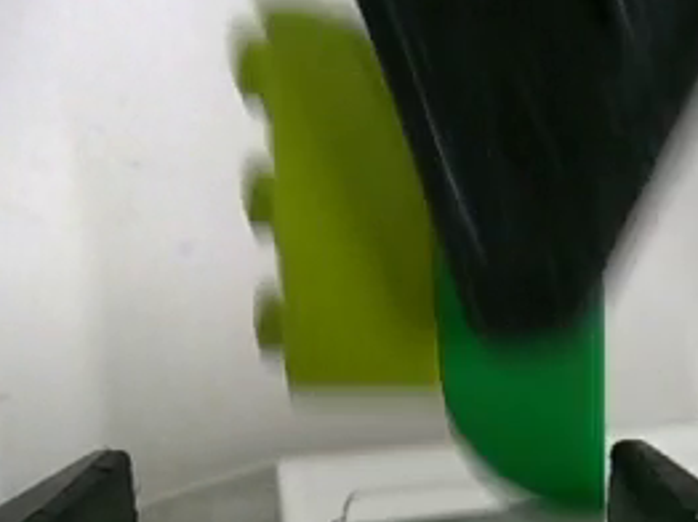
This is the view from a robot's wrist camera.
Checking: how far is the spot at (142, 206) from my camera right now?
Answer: roughly 36.8 cm
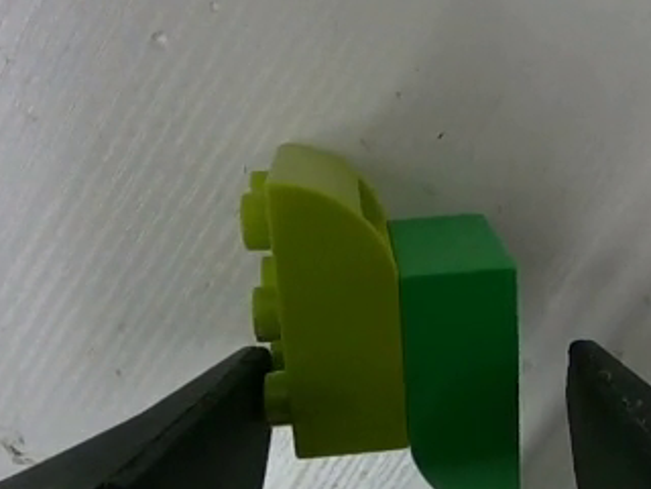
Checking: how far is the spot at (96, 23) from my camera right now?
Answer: roughly 14.6 cm
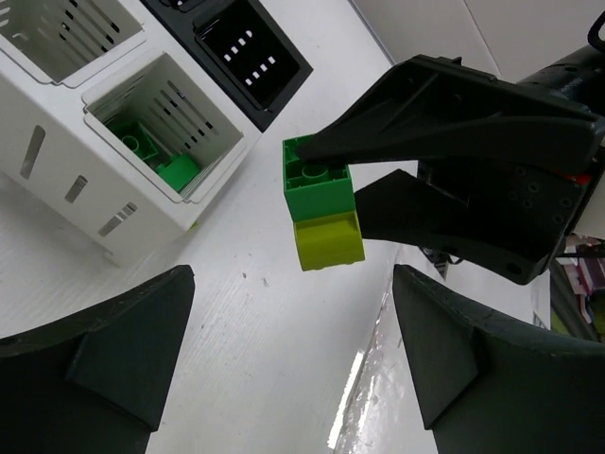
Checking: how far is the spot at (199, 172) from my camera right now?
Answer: roughly 30.9 cm
